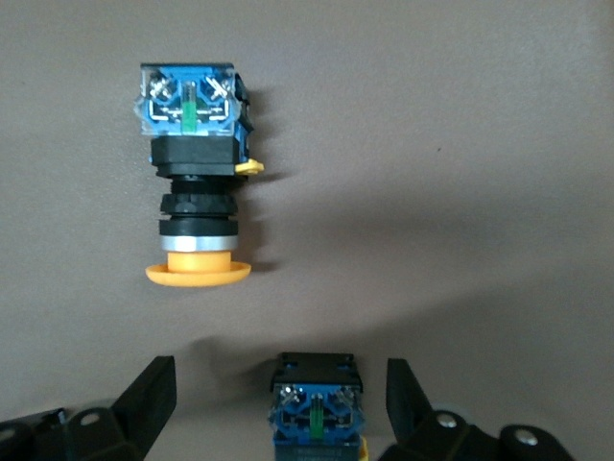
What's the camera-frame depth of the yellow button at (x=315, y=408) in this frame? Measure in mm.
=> 140 mm
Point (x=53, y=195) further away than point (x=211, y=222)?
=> Yes
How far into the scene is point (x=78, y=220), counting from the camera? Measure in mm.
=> 163 mm
